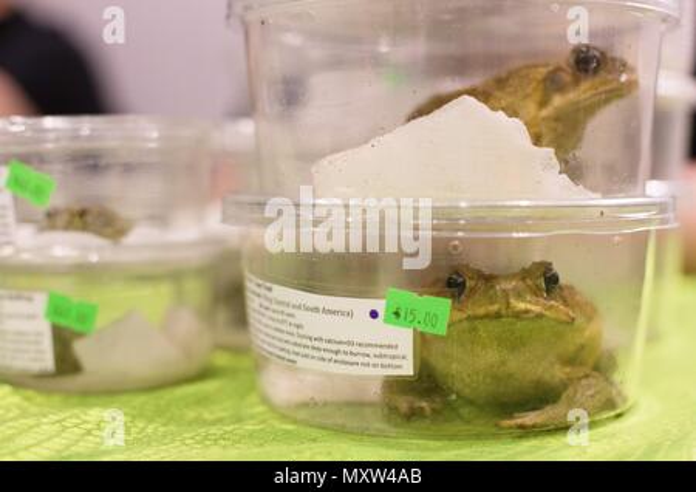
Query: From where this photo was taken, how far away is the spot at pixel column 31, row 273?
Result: 46.9 cm
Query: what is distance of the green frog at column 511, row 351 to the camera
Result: 40.3 cm
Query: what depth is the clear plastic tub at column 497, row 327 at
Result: 40.1 cm
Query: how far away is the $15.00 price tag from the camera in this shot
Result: 40.1 cm
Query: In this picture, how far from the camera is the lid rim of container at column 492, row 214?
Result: 39.8 cm
